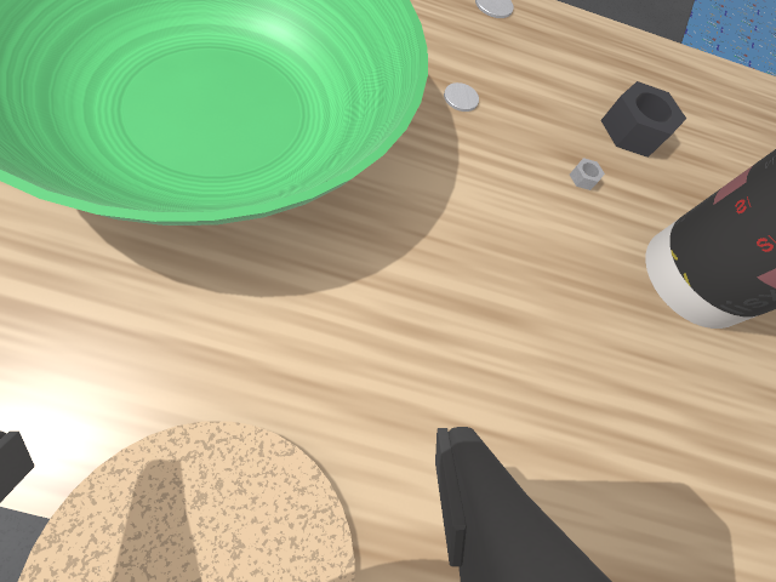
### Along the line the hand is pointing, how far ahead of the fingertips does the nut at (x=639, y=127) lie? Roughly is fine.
Close to 16 cm.

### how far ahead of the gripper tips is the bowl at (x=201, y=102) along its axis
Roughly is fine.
13 cm along the approach axis.

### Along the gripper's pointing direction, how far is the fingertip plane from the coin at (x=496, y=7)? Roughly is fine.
Roughly 23 cm ahead of the tips.

